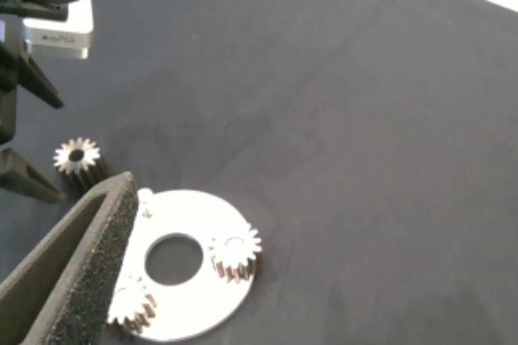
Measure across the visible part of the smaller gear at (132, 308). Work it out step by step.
Actual size ~ 3.8 cm
Edge pixels: (126, 329), (141, 280)
Apparent size = sqrt((141 - 126)**2 + (329 - 280)**2) = 51 px
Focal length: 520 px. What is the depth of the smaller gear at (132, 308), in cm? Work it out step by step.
Distance = focal length * actual size / apparent size = 520 * 3.8 / 51 = 38.7 cm
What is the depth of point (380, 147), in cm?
50.9
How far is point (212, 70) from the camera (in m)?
0.568
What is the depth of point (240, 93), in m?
0.549
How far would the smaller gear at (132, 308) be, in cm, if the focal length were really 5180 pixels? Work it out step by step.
Distance = focal length * actual size / apparent size = 5180 * 3.8 / 51 = 386.0 cm
